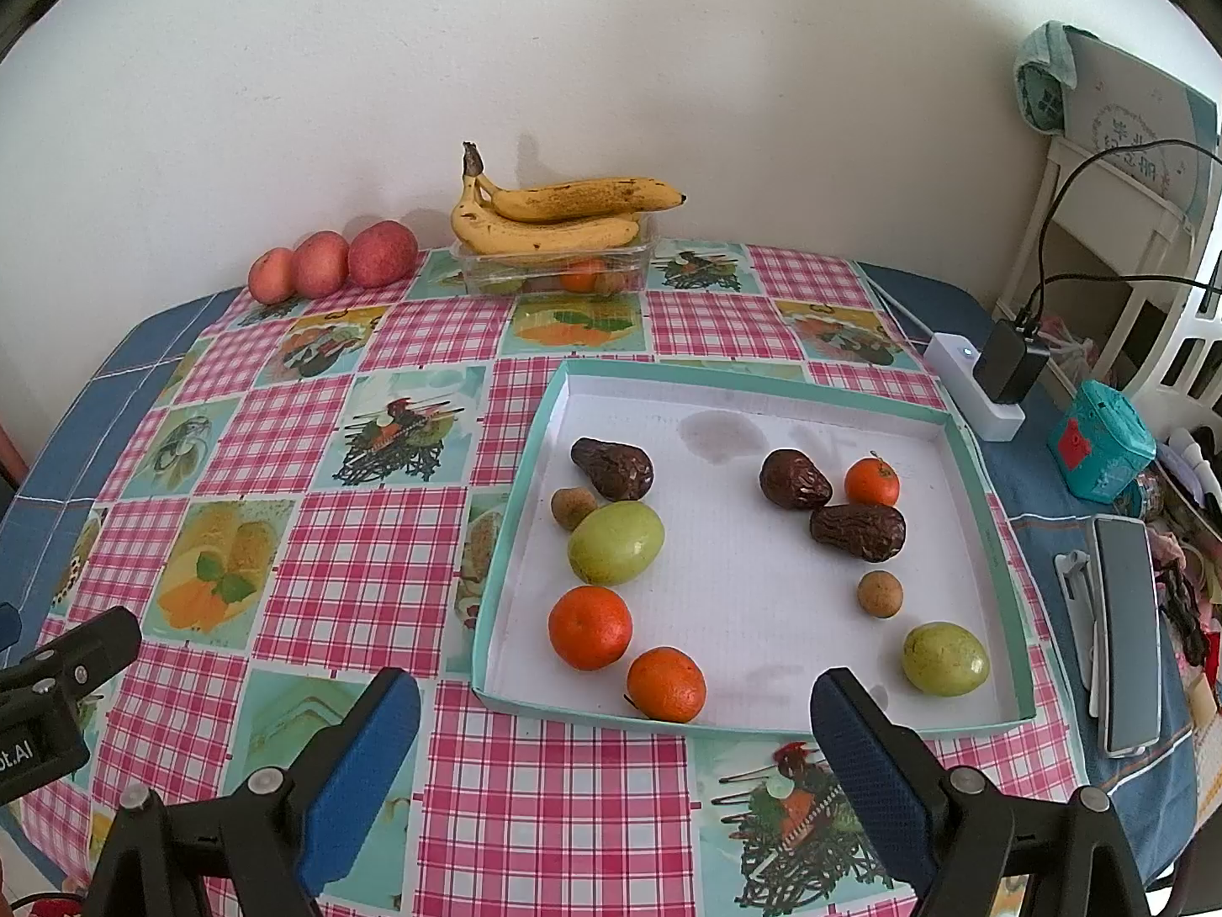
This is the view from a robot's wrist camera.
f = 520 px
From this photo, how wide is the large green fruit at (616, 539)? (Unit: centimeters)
Around 4.9 cm.
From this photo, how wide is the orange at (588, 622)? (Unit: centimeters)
Around 3.8 cm.
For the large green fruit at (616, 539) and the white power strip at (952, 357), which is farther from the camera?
The white power strip.
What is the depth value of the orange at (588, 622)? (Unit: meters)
Around 0.224 m.
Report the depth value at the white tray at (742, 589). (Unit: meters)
Around 0.267 m.
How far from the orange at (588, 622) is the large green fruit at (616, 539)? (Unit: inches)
Around 1.7 in.
